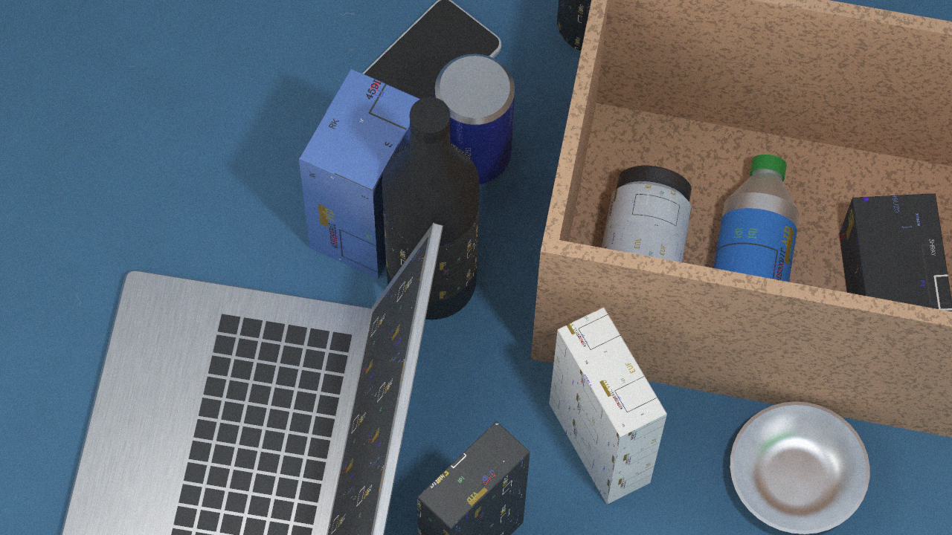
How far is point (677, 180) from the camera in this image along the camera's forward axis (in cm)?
201.9

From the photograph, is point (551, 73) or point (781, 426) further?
point (551, 73)

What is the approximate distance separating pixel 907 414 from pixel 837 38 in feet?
1.024

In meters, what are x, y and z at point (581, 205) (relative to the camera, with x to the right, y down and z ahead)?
(0.091, -0.053, 2.074)

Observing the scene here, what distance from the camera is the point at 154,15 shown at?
2.148 metres

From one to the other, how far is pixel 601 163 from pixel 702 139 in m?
0.092

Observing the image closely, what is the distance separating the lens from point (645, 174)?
2.016m

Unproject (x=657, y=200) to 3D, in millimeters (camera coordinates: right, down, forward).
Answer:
(151, -56, 2002)

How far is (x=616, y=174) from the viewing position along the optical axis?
208.7cm

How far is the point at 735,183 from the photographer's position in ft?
6.839

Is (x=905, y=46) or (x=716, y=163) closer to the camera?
(x=905, y=46)

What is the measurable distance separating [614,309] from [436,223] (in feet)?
0.517

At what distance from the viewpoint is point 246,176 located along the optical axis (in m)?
2.085

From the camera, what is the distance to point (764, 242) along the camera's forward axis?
1992mm

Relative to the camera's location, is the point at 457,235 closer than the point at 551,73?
Yes

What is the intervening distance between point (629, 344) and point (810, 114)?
27.4 cm

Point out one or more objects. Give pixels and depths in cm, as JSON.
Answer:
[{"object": "can", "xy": [480, 111], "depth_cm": 197.6}]

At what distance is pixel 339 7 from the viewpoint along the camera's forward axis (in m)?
2.154
